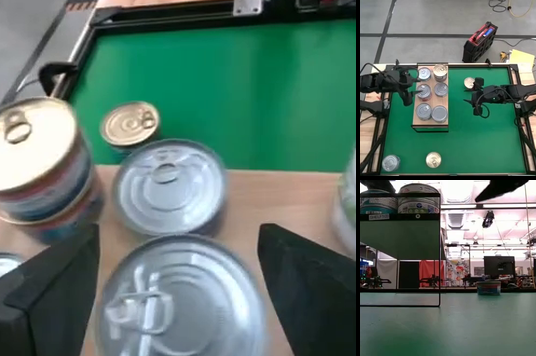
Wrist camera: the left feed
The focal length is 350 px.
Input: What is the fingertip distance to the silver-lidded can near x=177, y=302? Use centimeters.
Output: 7.6
